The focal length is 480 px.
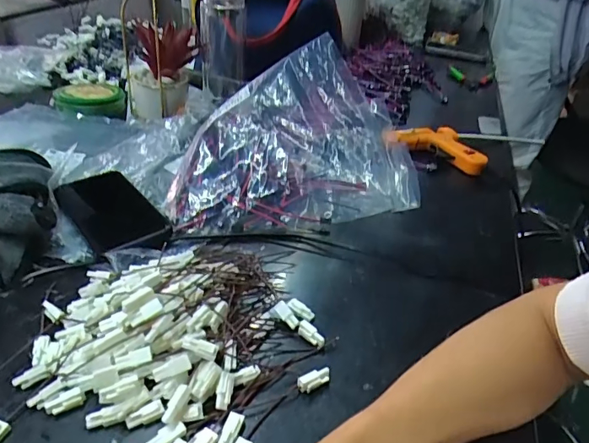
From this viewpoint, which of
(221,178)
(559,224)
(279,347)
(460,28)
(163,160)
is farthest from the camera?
(559,224)

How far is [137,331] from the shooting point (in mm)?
346

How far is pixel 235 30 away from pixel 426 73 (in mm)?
474

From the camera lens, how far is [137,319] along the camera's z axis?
348 millimetres

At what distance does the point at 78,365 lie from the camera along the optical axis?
1.127 feet

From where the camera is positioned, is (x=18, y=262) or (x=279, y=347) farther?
(x=18, y=262)

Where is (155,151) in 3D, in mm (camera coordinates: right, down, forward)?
(-177, -89, 610)

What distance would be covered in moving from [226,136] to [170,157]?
11.2 centimetres

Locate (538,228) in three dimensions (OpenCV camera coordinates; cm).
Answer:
(89.4, 2.6, 174.8)

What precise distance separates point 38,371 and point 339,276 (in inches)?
10.43

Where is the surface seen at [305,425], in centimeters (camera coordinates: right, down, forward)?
(0.8, 14.1, 33.0)

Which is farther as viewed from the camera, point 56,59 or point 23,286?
point 56,59

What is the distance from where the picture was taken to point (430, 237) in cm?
53.0

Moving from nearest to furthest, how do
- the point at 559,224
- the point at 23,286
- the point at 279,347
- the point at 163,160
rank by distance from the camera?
the point at 279,347 < the point at 23,286 < the point at 163,160 < the point at 559,224

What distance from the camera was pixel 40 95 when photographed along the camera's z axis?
0.833 meters

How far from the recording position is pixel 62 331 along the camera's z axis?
37.5cm

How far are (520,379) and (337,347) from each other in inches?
5.34

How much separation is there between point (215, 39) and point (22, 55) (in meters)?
0.376

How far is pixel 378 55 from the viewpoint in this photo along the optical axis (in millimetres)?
1063

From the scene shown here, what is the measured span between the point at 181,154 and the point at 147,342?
0.330m

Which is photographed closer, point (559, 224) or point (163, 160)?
point (163, 160)

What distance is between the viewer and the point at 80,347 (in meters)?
0.352

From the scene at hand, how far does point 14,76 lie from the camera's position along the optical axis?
771 mm
